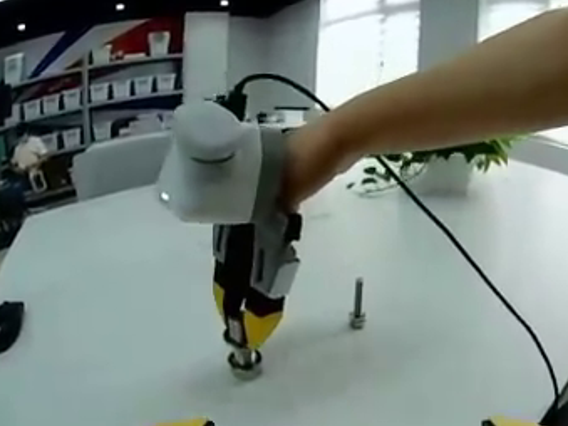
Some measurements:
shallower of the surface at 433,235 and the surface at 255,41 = surface at 433,235
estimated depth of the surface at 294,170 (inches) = 10.0
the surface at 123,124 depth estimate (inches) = 187.6
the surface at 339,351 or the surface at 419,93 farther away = surface at 339,351
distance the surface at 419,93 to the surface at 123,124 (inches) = 209.6
